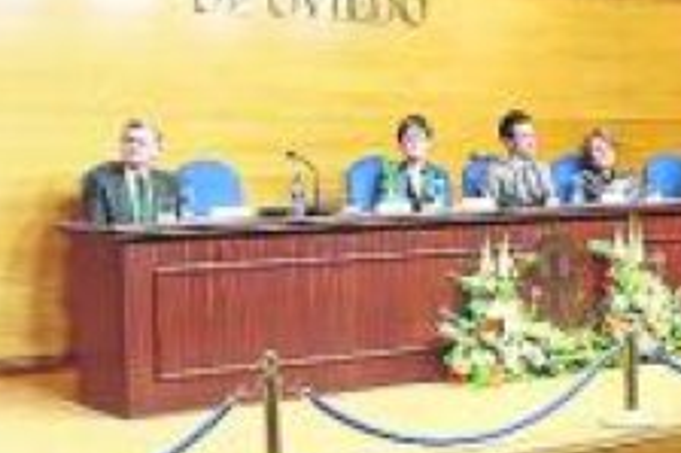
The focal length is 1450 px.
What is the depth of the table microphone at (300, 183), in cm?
801.6
